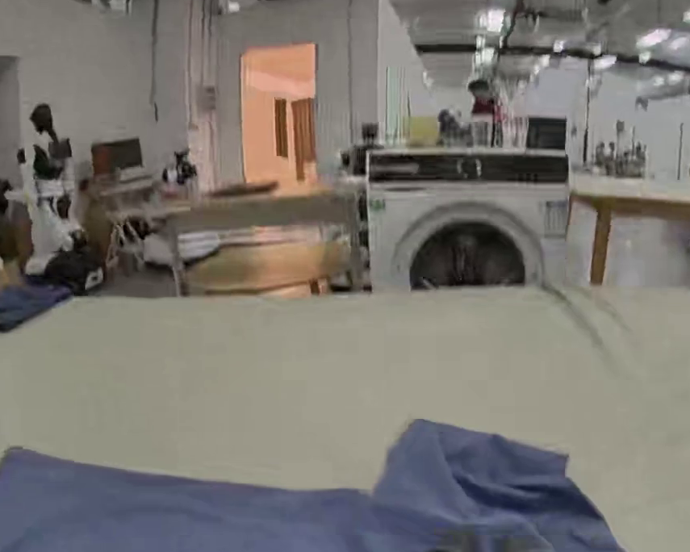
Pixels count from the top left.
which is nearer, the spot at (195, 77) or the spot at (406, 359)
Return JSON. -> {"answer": "spot at (406, 359)"}
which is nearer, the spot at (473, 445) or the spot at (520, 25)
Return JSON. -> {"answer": "spot at (473, 445)"}
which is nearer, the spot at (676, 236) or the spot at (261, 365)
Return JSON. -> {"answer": "spot at (261, 365)"}
